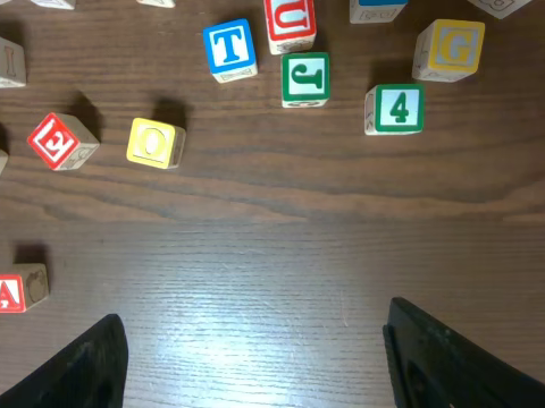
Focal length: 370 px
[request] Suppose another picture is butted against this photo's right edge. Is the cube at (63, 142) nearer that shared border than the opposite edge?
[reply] No
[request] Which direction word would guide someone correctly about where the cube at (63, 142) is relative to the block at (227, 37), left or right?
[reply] Left
